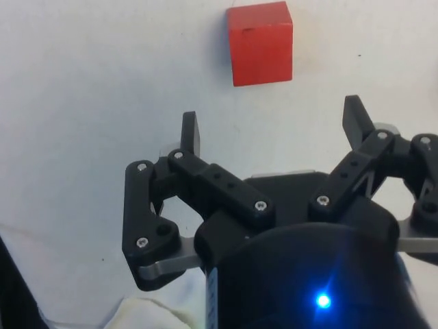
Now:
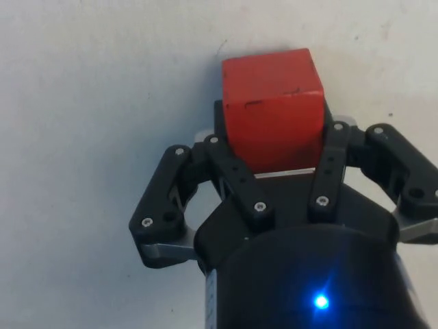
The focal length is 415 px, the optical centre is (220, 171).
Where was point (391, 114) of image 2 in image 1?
[359, 55]
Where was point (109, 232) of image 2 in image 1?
[142, 151]
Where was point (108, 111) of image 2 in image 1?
[151, 46]
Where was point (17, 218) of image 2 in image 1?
[72, 136]
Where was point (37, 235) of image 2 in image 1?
[86, 152]
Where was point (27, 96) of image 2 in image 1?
[92, 33]
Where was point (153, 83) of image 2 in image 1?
[186, 24]
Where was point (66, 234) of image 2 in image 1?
[109, 152]
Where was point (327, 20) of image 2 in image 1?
out of view
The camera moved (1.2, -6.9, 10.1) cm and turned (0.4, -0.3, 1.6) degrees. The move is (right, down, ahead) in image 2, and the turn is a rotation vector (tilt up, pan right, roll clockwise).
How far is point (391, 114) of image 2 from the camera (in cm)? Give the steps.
In image 1: (359, 55)
Lens distortion: small
Without the rotation = (359, 55) rotated by (-0.4, 0.3, -1.6) degrees = (358, 54)
Disparity in y = 54 - 114 = -60 px
Pixels from centre = 54 - 171 = -117 px
Depth = (focal length * move down - pixels from centre * move ahead) / disparity = (415 * (-6.9) - (-117) * 10.1) / (-60) = (-2863.5 - (-1181.7)) / (-60) = -1681.8 / (-60) = 28.0 cm
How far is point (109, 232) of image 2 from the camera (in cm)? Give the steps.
In image 1: (142, 151)
Lens distortion: small
Without the rotation = (142, 151) rotated by (-0.4, 0.3, -1.6) degrees = (144, 156)
Disparity in y = 156 - 232 = -76 px
Pixels from centre = 156 - 171 = -15 px
Depth = (focal length * move down - pixels from centre * move ahead) / disparity = (415 * (-6.9) - (-15) * 10.1) / (-76) = (-2863.5 - (-151.5)) / (-76) = -2712 / (-76) = 35.7 cm
